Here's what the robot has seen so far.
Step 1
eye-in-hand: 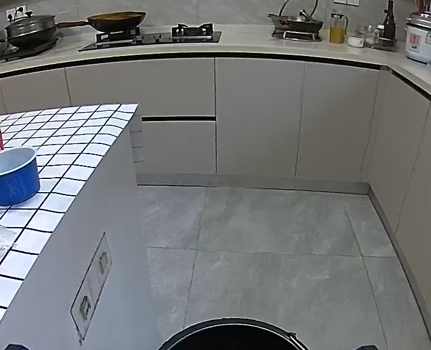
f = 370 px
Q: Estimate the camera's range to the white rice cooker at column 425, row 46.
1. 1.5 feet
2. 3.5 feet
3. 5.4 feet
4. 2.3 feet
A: 3.
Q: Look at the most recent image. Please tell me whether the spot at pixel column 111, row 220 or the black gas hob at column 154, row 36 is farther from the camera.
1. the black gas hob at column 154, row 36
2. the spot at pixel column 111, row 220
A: 1.
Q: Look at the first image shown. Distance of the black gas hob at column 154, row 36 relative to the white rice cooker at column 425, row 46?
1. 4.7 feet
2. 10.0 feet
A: 1.
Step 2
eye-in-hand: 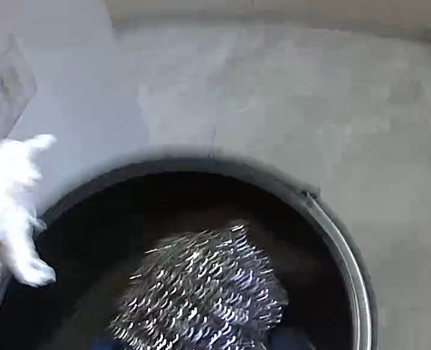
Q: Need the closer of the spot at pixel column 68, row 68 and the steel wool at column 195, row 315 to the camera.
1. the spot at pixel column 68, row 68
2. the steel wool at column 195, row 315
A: 2.
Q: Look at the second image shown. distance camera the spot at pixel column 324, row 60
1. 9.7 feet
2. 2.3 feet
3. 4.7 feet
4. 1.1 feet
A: 3.
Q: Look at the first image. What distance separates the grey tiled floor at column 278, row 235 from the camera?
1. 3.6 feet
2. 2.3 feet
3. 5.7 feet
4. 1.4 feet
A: 3.
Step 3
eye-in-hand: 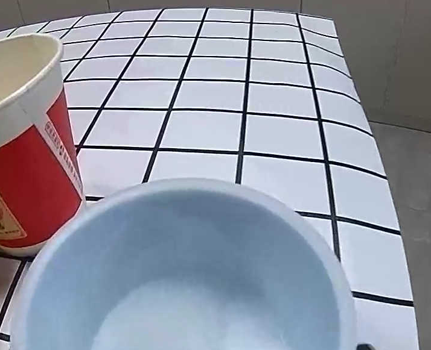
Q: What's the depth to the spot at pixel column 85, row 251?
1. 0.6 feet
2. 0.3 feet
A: 2.
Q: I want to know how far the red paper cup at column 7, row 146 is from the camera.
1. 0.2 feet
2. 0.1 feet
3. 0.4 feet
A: 3.
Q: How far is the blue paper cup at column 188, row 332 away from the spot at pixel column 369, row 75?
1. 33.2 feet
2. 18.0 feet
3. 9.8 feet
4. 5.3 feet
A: 4.
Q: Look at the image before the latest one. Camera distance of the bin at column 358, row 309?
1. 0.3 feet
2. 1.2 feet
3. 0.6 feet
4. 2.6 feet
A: 3.
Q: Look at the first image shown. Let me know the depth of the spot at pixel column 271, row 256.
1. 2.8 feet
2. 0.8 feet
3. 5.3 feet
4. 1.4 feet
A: 3.
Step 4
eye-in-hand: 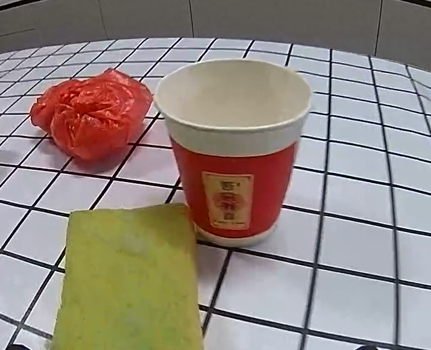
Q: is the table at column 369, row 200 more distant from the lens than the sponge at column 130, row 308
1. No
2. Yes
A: 2.
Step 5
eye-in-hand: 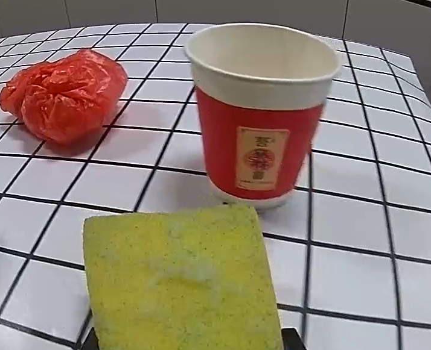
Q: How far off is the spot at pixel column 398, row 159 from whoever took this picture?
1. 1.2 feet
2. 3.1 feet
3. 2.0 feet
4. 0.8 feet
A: 4.
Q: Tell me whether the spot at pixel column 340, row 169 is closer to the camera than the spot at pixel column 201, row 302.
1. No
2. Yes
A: 1.
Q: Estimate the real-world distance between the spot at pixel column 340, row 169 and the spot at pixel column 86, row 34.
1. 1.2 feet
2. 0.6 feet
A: 1.
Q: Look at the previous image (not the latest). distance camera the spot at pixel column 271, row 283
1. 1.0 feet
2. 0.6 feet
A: 2.
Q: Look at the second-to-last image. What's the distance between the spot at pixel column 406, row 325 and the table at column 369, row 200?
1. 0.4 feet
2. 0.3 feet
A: 2.
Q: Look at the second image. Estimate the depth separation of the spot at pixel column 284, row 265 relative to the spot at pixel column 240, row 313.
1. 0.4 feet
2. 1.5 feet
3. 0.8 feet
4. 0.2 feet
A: 1.
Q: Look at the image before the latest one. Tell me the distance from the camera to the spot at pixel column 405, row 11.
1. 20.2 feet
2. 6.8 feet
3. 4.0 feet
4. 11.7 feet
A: 3.
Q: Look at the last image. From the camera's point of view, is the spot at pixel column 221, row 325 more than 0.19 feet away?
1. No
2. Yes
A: 2.
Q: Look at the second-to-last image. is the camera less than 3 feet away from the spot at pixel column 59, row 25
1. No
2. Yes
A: 1.
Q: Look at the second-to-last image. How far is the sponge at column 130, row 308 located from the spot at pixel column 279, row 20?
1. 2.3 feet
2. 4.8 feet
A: 2.
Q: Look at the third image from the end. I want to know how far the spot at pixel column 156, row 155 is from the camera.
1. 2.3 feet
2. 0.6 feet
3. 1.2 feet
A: 2.
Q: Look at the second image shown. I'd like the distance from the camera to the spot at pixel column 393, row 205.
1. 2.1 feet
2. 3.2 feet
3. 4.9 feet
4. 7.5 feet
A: 2.
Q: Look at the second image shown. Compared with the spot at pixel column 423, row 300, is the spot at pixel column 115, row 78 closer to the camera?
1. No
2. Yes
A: 2.
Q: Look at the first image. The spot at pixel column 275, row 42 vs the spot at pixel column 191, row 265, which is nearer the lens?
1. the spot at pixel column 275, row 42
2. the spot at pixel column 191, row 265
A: 2.
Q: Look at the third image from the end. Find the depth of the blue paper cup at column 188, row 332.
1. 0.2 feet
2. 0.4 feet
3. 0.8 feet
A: 2.
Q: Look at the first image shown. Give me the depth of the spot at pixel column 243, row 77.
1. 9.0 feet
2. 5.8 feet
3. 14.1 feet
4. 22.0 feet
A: 2.
